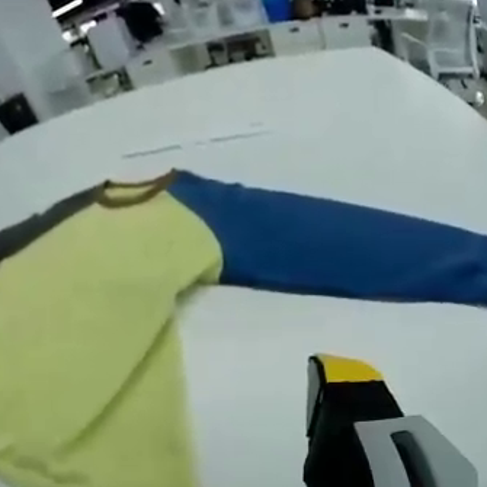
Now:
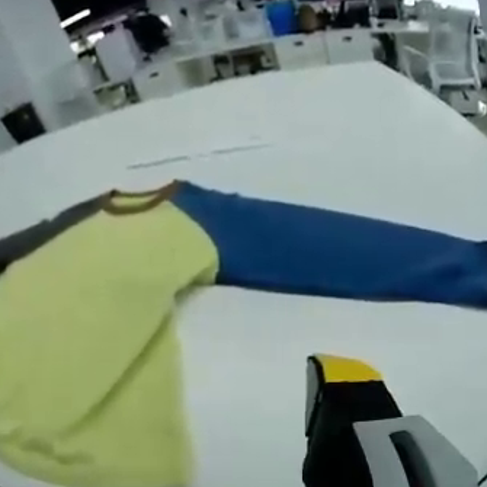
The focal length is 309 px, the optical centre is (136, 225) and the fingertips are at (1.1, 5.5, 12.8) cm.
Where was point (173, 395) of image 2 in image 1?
[177, 408]
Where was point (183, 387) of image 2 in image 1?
[187, 399]
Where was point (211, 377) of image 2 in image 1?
[217, 387]
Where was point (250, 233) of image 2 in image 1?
[254, 226]
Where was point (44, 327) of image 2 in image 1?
[36, 331]
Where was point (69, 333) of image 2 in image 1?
[62, 338]
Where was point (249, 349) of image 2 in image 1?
[257, 356]
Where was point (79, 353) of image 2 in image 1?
[74, 361]
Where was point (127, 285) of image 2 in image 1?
[123, 284]
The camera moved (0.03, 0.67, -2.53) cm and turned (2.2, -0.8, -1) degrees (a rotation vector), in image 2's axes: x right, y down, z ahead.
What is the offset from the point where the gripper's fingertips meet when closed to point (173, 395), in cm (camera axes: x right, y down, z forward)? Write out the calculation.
Match in image 1: (177, 408)
Lens distortion: too large to triangulate
Estimated depth ≈ 21.4 cm
Right of the camera ≈ 2.9 cm
Down from the camera ≈ 13.2 cm
From the fingertips = (right, down, depth) - fingertips = (2.9, 13.2, 21.4) - (1.1, 5.5, 12.8) = (1.8, 7.7, 8.6) cm
Between the fingers? no
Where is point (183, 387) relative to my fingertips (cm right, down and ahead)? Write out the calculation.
Match in image 1: (187, 399)
Lens distortion: too large to triangulate
Estimated depth ≈ 21.9 cm
Right of the camera ≈ 3.7 cm
Down from the camera ≈ 12.8 cm
From the fingertips = (right, down, depth) - fingertips = (3.7, 12.8, 21.9) - (1.1, 5.5, 12.8) = (2.6, 7.3, 9.1) cm
Between the fingers? no
